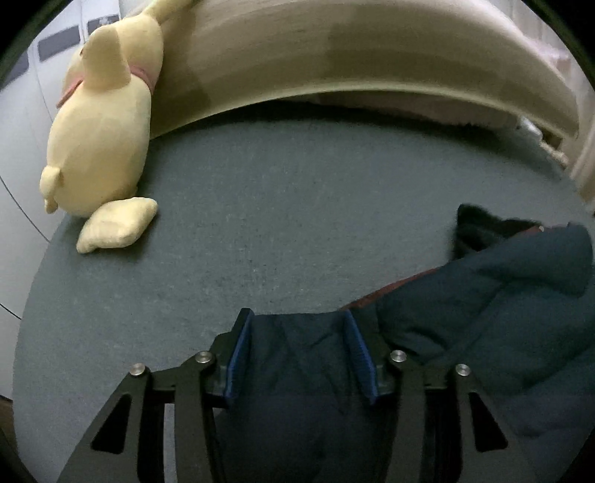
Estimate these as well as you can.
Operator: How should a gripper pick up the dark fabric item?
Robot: Pinch a raised fold of the fabric firmly and lift it slowly so that it doesn't slip or snag.
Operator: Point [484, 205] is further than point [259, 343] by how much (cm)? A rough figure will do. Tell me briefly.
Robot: About 9 cm further away.
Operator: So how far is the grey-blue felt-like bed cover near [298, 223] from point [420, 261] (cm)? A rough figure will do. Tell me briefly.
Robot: Best guess: 10 cm.
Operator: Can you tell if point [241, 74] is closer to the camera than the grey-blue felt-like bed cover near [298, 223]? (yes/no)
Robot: No.
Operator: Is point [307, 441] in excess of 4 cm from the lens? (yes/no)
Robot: Yes.
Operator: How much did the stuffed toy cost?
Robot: The photo can't tell us what the stuffed toy cost.
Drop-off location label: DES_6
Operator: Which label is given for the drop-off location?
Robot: DES_6
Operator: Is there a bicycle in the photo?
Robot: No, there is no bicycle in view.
